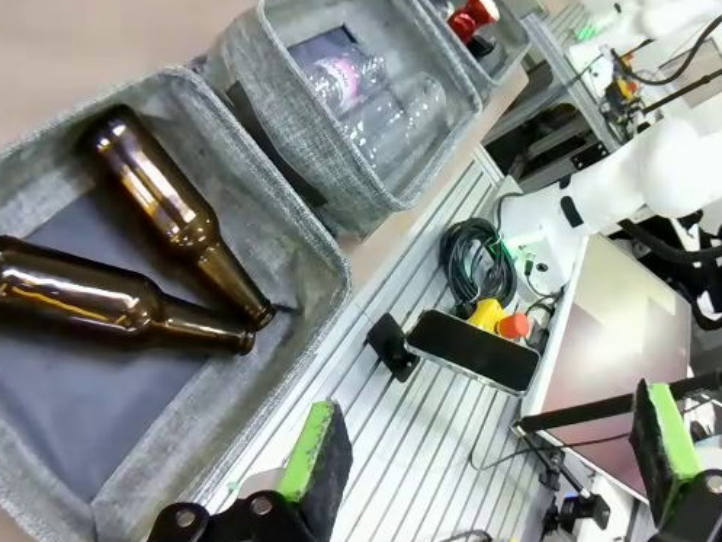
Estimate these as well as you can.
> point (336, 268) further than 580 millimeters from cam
no
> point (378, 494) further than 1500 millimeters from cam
no
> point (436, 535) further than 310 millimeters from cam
yes
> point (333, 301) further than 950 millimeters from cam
no
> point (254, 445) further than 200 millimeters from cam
yes
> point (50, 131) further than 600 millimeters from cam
no
